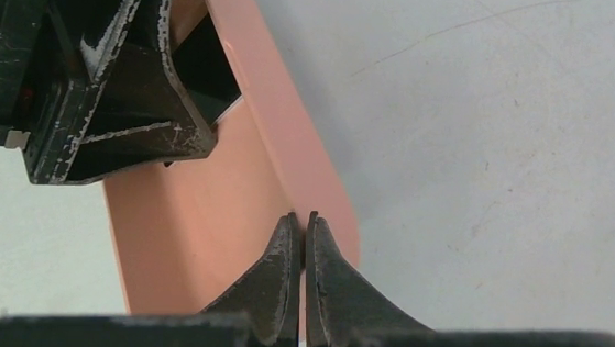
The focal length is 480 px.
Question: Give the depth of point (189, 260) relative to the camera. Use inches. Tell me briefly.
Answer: The estimated depth of point (189, 260) from the camera is 9.3 inches.

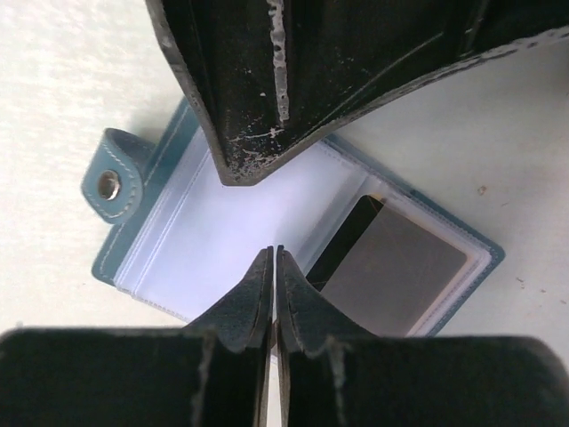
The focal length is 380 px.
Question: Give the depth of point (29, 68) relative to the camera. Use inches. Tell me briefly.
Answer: The estimated depth of point (29, 68) from the camera is 5.3 inches.

